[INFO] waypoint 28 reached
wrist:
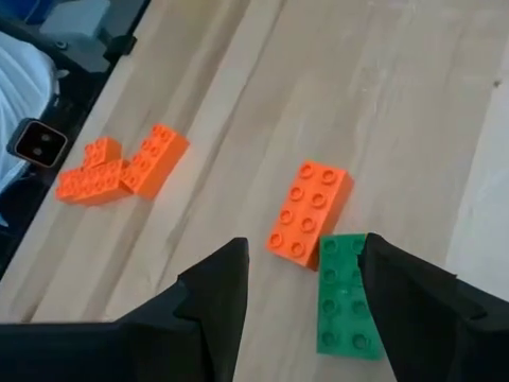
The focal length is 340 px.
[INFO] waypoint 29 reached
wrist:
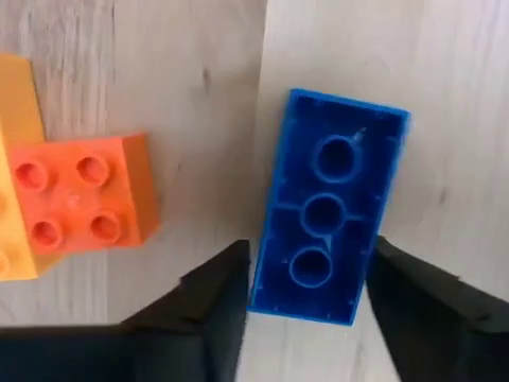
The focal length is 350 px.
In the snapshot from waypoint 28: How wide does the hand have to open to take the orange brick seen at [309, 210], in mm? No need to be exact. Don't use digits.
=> Thirty-five millimetres.
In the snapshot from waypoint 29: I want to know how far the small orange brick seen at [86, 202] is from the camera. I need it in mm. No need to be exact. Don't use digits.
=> Ninety-two millimetres.
